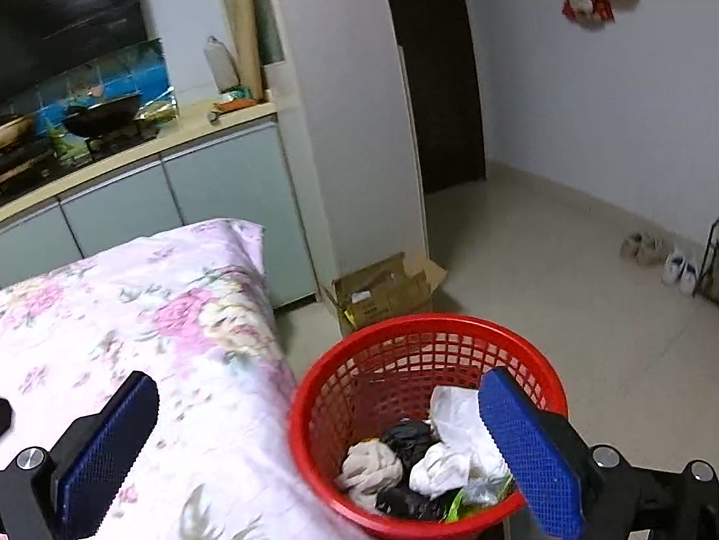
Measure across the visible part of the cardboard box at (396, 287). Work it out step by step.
Physical span ≈ 34.7 cm
Opposite edges: (335, 306), (446, 272)
Span in pixels = sqrt((446 - 335)^2 + (306 - 272)^2) = 116 px
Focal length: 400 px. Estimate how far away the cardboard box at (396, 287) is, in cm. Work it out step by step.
Distance = focal length * physical span / span in pixels = 400 * 34.7 / 116 = 119.7 cm
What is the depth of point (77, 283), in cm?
53.0
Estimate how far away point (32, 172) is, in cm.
111.2
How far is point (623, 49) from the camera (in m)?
1.122
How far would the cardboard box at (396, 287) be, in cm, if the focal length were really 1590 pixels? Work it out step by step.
Distance = focal length * physical span / span in pixels = 1590 * 34.7 / 116 = 475.6 cm
